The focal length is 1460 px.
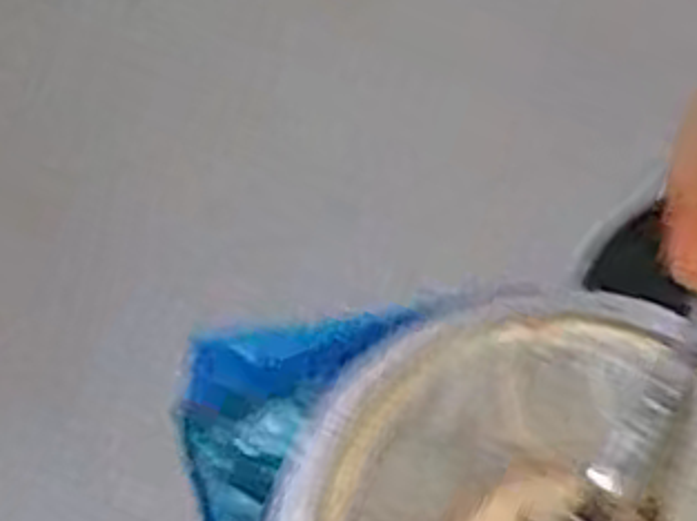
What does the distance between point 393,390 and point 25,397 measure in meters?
0.62

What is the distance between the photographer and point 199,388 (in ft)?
3.13

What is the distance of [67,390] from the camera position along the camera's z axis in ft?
3.69

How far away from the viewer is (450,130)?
4.008 feet

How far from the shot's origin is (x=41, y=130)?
113.1 cm

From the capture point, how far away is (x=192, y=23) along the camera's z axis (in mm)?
1155

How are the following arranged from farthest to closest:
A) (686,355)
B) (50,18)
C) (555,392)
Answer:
1. (50,18)
2. (555,392)
3. (686,355)

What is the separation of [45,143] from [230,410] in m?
0.30

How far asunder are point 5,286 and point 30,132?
118 mm

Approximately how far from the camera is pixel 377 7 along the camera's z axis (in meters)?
1.20

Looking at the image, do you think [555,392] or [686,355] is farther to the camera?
[555,392]

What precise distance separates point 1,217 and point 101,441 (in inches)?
7.36

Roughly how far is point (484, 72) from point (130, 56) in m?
0.29

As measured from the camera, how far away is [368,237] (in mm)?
1211

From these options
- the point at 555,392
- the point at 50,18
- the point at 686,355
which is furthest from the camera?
the point at 50,18

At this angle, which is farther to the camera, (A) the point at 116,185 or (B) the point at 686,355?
(A) the point at 116,185

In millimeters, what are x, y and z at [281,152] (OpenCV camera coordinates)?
(-54, -86, 1191)

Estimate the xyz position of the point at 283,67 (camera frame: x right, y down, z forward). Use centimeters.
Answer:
(-5.1, -15.3, 118.4)

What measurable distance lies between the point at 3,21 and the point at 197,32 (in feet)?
0.49

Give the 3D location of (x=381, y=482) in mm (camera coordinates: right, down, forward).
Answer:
(13, 84, 550)

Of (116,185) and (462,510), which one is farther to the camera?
(116,185)

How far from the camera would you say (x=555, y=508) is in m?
0.58

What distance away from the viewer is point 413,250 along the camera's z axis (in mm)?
1209
